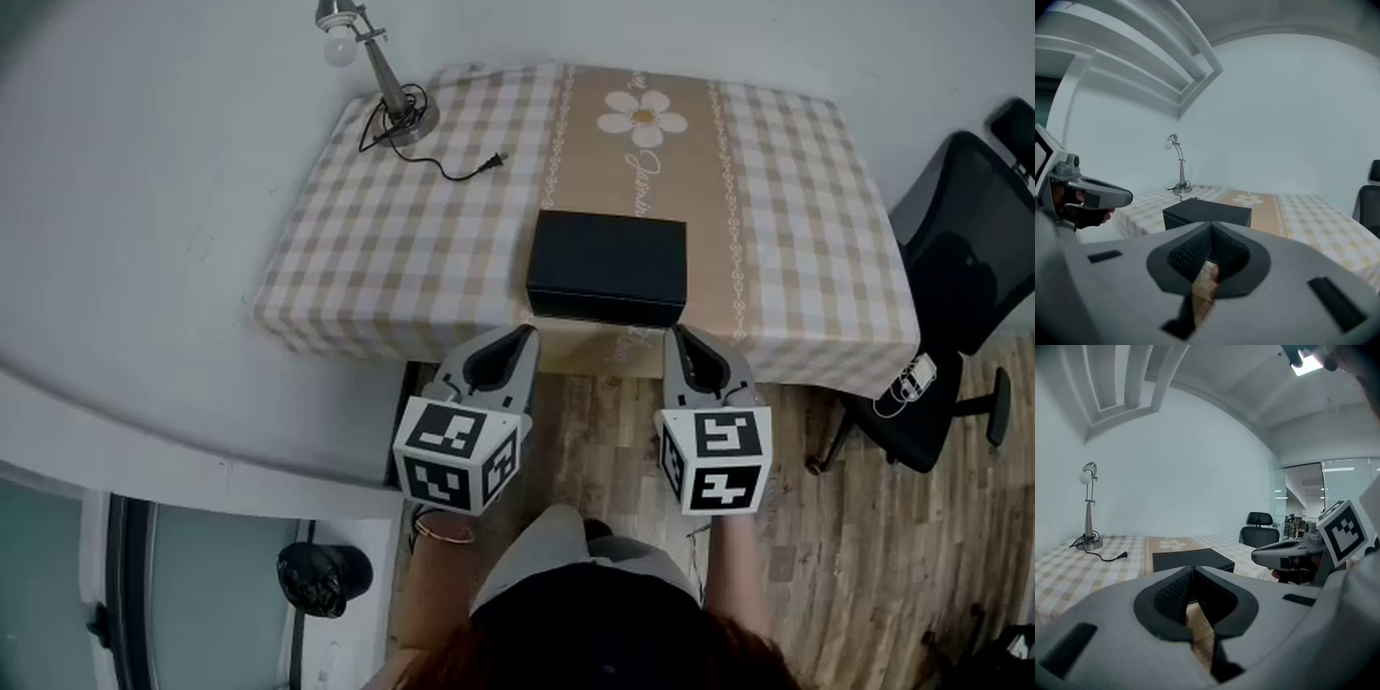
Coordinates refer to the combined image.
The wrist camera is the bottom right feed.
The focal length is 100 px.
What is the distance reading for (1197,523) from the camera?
901 mm

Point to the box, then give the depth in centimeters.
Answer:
(1191, 558), 26.6 centimeters

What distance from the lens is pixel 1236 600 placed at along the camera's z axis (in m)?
0.051

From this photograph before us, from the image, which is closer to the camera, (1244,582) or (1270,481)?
(1244,582)

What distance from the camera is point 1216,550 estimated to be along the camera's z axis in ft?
1.947

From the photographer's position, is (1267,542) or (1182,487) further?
(1267,542)

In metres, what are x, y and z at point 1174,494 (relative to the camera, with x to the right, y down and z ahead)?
(-0.262, -0.187, 0.762)

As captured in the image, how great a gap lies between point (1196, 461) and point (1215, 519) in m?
0.592

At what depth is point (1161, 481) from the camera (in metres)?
0.698

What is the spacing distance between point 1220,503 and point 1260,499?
2.784ft

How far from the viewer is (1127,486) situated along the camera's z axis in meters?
0.559

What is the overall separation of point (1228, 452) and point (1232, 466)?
17.5 cm

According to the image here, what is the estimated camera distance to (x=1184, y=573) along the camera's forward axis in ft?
0.285

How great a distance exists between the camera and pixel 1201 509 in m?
0.917

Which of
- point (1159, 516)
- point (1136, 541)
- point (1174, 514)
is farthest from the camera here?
point (1174, 514)

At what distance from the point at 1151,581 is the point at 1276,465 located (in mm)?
2593

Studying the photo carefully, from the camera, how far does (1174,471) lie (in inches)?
29.34

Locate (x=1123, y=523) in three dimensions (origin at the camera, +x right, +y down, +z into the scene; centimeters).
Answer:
(-58.5, 4.7, 56.0)
